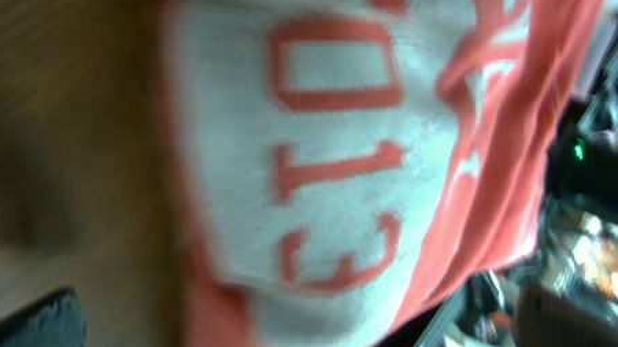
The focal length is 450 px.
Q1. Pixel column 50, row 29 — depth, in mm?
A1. 85 millimetres

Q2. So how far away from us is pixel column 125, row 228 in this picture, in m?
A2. 0.118 metres

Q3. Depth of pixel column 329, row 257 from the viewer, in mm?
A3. 136 millimetres

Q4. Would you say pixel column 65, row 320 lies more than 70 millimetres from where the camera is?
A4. yes

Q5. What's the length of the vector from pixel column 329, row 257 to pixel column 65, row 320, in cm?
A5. 7.2 centimetres

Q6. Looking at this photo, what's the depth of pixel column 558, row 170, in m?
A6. 0.383 metres

